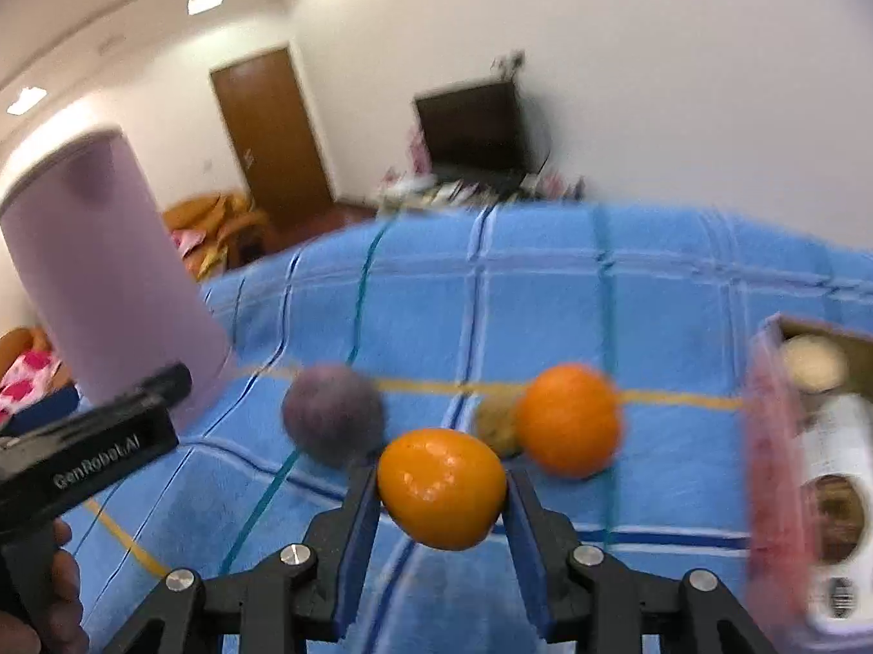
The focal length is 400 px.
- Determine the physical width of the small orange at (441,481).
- I'd say 0.038 meters.
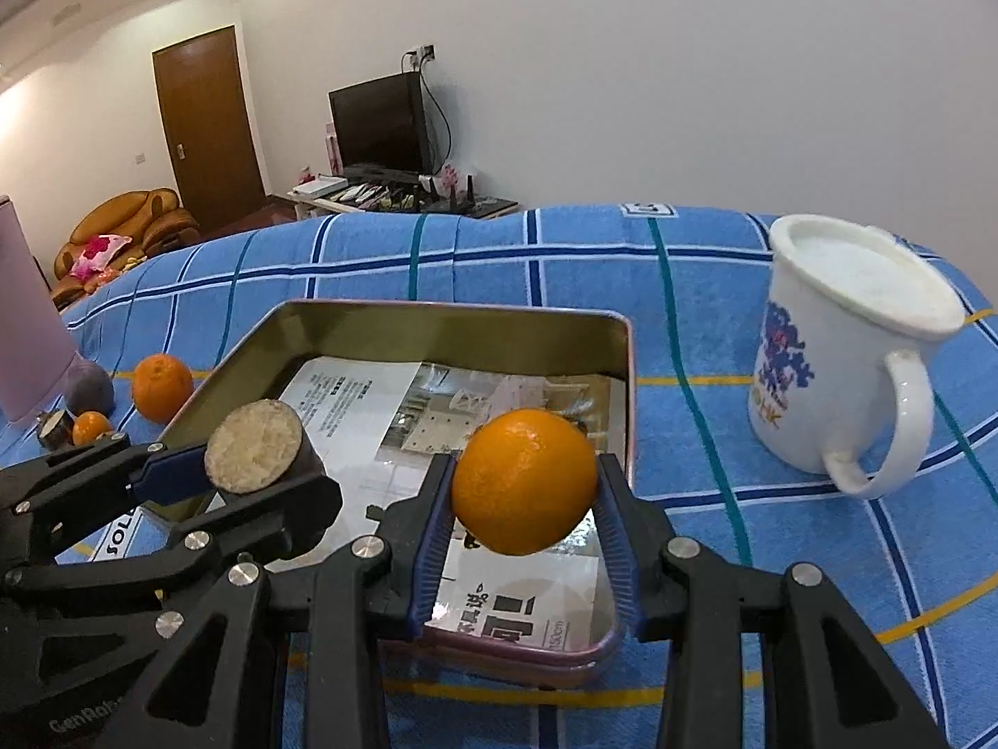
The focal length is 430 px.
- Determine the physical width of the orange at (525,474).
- I'd say 0.038 meters.
